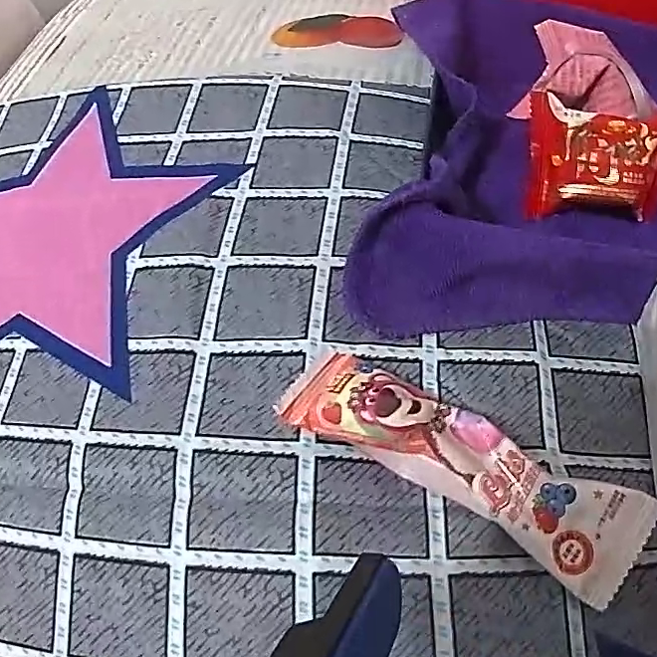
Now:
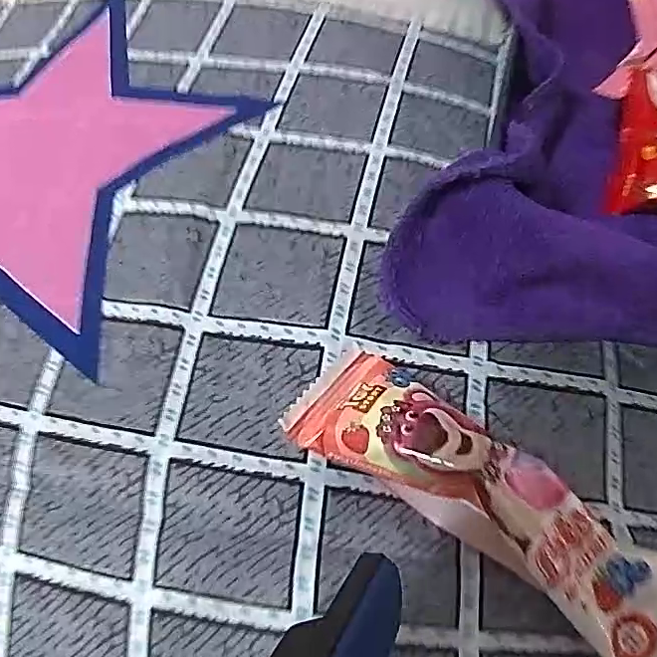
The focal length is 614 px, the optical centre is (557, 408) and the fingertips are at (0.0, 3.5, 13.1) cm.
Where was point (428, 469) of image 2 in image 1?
[389, 429]
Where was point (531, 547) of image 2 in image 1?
[474, 480]
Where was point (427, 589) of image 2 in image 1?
[402, 529]
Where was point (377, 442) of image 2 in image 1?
[349, 413]
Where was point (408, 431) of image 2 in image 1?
[371, 402]
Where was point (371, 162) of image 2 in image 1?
[330, 204]
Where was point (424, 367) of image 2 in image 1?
[387, 359]
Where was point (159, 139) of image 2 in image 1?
[156, 208]
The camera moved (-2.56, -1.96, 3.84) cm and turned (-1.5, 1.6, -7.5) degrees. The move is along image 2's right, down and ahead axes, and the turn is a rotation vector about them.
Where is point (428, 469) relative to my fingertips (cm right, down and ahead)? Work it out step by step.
In image 1: (389, 429)
Lens distortion: small
Without the rotation = (389, 429) rotated by (1.5, -1.6, 7.5) degrees = (370, 390)
Parallax in y = 390 − 469 = -79 px
Pixels from centre = 390 − 408 = -18 px
Depth = (focal length × move down − pixels from centre × move ahead) / parallax = (614 × (-1.96) − (-18) × 3.84) / (-79) = (-1203.44 − (-69.12)) / (-79) = -1134.32 / (-79) = 14.4 cm
Right of the camera = (x − centre x) × depth / focal length = (428 − 557) × 14.4 / 614 = -3.0 cm
Down from the camera = (y − centre y) × depth / focal length = (469 − 408) × 14.4 / 614 = 1.4 cm
Offset = (right, down, depth) − fingertips = (-3.0, 1.4, 14.4) − (0.0, 3.5, 13.1) = (-3.0, -2.1, 1.3) cm
Would closing now pinch that exact spot? no
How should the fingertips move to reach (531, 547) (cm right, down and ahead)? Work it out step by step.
In image 1: (474, 480)
Lens distortion: small
Without the rotation = (474, 480) rotated by (1.5, -1.6, 7.5) degrees = (449, 451)
Parallax in y = 451 − 547 = -96 px
Pixels from centre = 451 − 408 = 43 px
Depth = (focal length × move down − pixels from centre × move ahead) / parallax = (614 × (-1.96) − 43 × 3.84) / (-96) = (-1203.44 − 165.12) / (-96) = -1368.56 / (-96) = 14.3 cm
Right of the camera = (x − centre x) × depth / focal length = (531 − 557) × 14.3 / 614 = -0.6 cm
Down from the camera = (y − centre y) × depth / focal length = (547 − 408) × 14.3 / 614 = 3.2 cm
Offset = (right, down, depth) − fingertips = (-0.6, 3.2, 14.3) − (0.0, 3.5, 13.1) = (-0.6, -0.3, 1.2) cm
Would closing now pinch that exact spot? maybe
